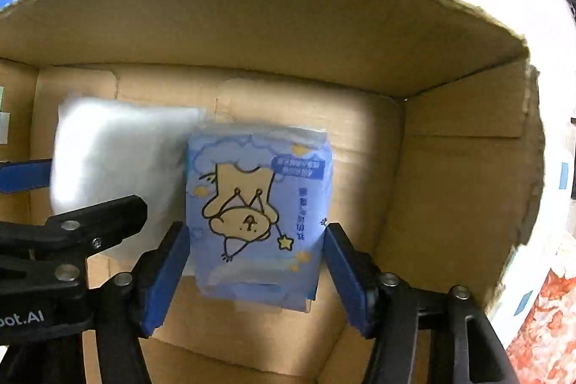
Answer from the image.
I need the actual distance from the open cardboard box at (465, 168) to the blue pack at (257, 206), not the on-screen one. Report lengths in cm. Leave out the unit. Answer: 9.3
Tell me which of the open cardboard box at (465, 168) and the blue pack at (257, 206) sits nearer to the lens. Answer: open cardboard box
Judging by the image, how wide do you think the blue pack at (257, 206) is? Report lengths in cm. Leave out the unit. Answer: 6.9
